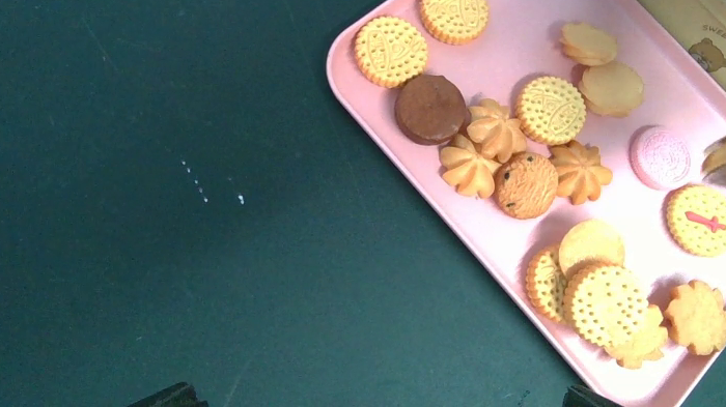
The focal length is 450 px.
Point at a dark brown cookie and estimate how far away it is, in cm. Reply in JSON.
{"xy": [429, 104], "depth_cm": 27.9}
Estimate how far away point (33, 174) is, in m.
0.26
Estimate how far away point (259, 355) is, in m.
0.25
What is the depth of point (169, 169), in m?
0.27
